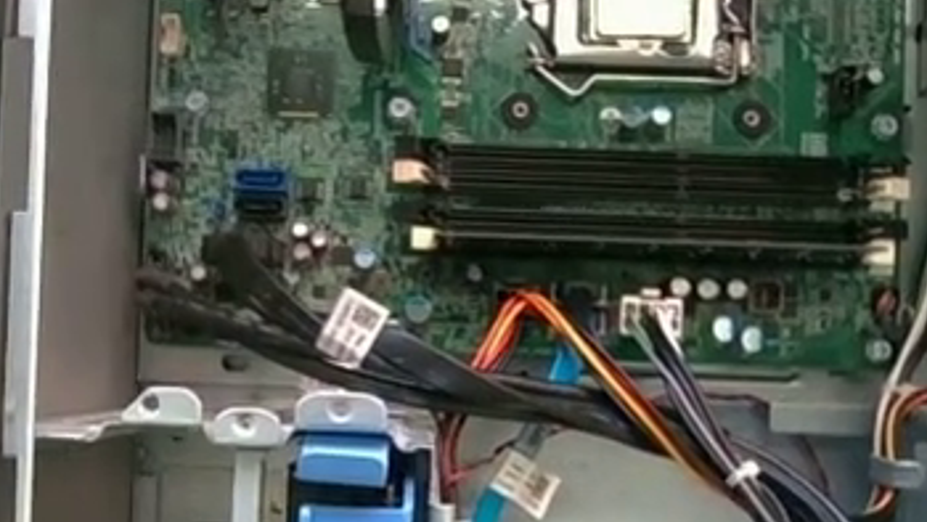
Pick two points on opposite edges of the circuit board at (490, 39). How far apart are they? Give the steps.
Actual size ≈ 24.2 cm
Edge pixels: (157, 34), (903, 46)
Size in pixels = √((903 − 157)² + (46 − 34)²) = 746 px
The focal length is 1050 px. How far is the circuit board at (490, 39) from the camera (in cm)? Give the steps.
Depth = focal length × actual size / size in pixels = 1050 × 24.2 / 746 = 34.1 cm
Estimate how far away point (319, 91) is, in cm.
33.9
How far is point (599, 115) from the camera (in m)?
0.34
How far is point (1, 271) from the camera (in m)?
0.19
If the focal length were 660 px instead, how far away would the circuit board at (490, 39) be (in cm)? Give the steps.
Depth = focal length × actual size / size in pixels = 660 × 24.2 / 746 = 21.4 cm
